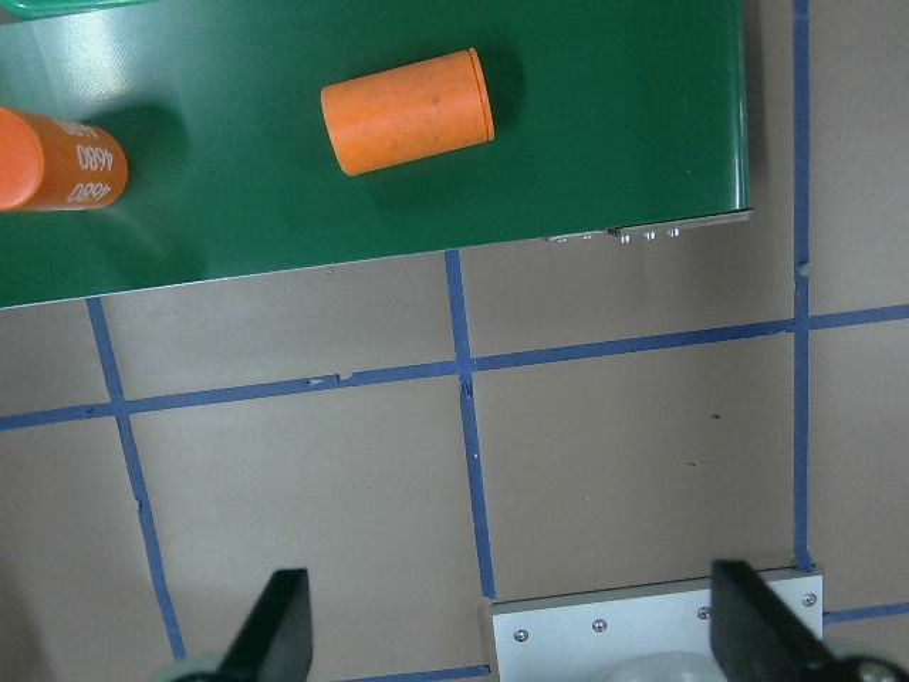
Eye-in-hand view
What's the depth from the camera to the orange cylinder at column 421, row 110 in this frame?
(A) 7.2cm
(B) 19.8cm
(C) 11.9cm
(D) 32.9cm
(D) 32.9cm
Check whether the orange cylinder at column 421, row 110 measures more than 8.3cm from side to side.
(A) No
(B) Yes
(A) No
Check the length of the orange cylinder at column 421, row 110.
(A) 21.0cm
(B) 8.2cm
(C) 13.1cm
(B) 8.2cm
